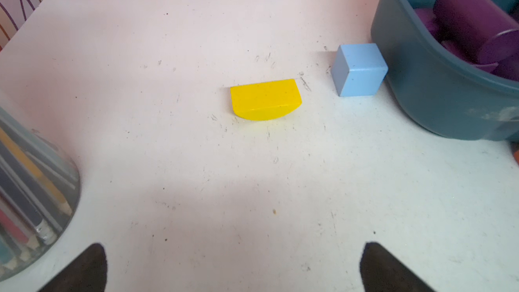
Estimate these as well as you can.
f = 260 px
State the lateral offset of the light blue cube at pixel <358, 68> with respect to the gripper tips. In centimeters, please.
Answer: 9 cm right
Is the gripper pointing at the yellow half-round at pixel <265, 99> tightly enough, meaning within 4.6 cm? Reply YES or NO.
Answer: YES
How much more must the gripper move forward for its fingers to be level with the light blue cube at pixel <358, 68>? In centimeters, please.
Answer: ~13 cm
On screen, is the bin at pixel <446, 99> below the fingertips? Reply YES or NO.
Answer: NO
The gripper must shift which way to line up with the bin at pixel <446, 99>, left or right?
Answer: right
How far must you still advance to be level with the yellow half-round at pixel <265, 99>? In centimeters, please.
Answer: ~12 cm
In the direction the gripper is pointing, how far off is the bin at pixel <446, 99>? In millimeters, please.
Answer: ~89 mm
